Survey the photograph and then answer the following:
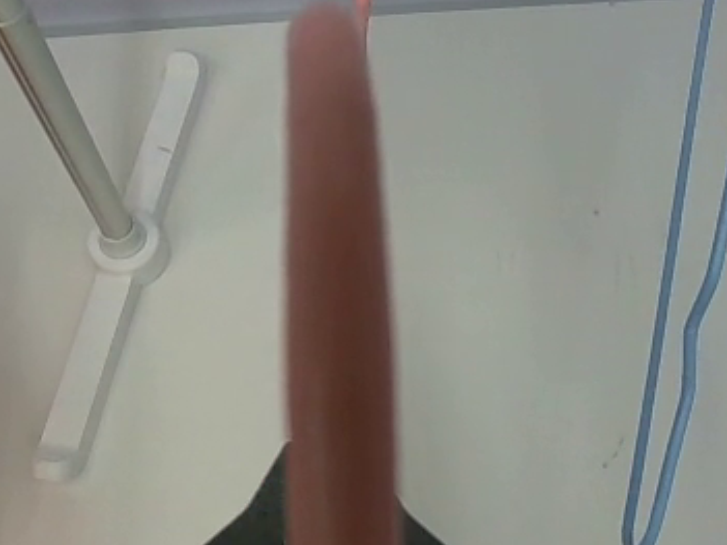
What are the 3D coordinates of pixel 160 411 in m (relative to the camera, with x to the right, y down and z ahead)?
(-0.146, 0.100, 0.571)

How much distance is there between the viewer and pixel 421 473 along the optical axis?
542mm

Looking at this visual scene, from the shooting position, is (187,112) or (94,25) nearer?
(187,112)

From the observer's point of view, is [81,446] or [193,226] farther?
[193,226]

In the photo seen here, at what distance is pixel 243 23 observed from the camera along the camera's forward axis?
2.461 ft

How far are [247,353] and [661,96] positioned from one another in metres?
0.40

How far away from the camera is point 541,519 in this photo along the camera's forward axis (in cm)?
52.4

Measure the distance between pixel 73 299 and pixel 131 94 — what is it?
0.658ft

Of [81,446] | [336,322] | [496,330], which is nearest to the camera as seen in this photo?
[336,322]

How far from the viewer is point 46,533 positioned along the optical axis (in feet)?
1.74

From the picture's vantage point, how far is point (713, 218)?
0.63 meters

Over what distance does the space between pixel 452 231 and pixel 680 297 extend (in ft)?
0.57

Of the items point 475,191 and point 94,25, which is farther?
point 94,25

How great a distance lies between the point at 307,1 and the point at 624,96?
291 mm

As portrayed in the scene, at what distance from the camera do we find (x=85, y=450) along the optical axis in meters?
0.55

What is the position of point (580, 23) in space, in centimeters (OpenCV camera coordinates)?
(18.7, -21.2, 73.1)

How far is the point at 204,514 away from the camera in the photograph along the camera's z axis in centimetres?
53.3

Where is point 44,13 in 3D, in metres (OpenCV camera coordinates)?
(-0.293, -0.235, 0.757)

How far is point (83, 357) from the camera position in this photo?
577 millimetres

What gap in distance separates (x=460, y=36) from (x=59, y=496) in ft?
1.64

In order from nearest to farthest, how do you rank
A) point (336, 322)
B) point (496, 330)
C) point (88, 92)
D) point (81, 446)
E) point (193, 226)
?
point (336, 322)
point (81, 446)
point (496, 330)
point (193, 226)
point (88, 92)

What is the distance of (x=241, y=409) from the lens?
570 millimetres

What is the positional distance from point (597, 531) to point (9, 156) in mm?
553
